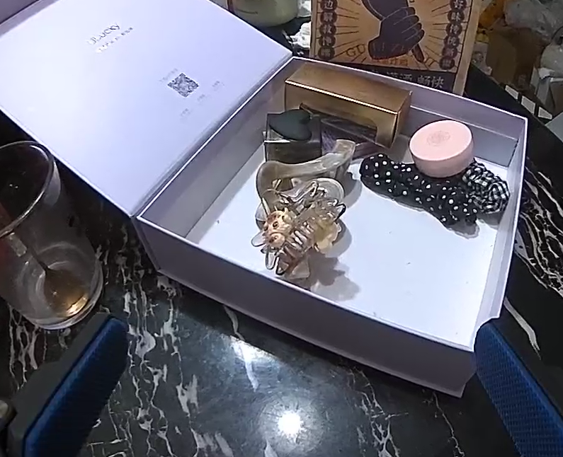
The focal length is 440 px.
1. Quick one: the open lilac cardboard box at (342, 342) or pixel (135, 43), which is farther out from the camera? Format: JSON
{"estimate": "pixel (135, 43)"}
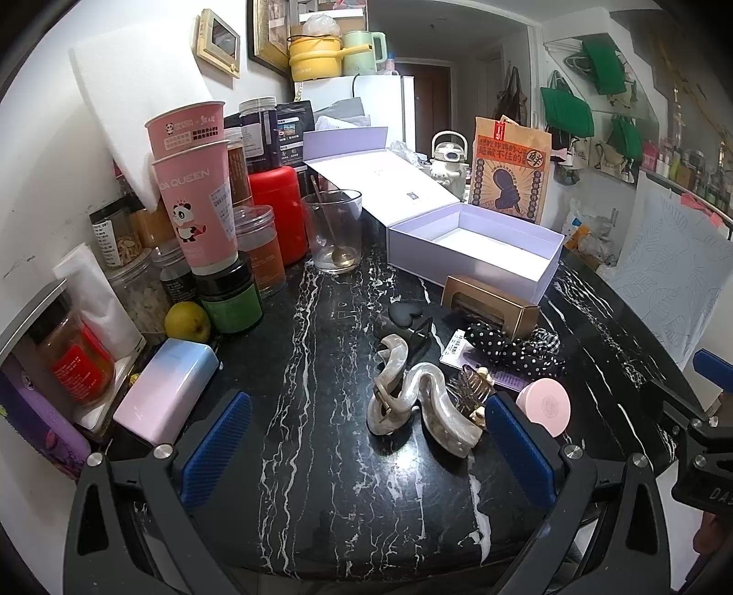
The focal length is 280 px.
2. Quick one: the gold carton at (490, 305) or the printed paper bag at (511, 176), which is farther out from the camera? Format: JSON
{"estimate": "printed paper bag"}
